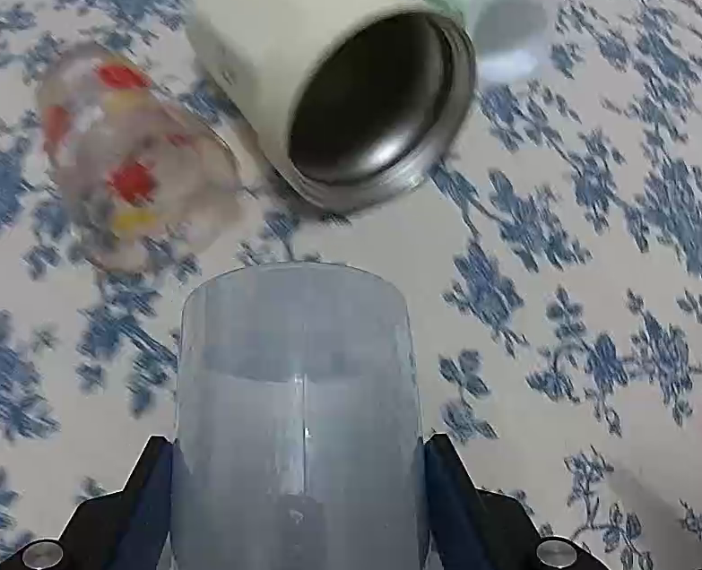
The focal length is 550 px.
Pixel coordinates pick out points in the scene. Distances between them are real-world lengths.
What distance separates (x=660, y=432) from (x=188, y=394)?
0.592 ft

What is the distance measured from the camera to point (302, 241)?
225mm

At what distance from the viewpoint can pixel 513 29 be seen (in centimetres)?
27.6

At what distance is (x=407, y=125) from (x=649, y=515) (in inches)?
7.54

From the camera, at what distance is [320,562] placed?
85 mm

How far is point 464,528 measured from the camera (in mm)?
87

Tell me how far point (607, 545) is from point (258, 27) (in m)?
0.229

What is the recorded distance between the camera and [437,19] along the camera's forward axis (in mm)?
186

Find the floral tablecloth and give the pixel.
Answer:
(617, 256)

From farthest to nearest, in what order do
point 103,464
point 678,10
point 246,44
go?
point 678,10, point 246,44, point 103,464

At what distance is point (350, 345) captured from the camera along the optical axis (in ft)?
0.349

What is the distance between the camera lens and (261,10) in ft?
0.647

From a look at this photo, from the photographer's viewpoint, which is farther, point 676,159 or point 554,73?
point 554,73

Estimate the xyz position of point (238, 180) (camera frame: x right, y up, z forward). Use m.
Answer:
(-0.050, 0.047, 0.241)

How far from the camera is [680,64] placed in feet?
1.148

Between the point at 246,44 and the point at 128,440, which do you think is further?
the point at 246,44

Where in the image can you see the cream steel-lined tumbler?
(330, 77)

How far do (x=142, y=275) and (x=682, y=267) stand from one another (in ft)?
0.812

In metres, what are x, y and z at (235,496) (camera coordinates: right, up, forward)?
(-0.020, -0.037, 0.090)
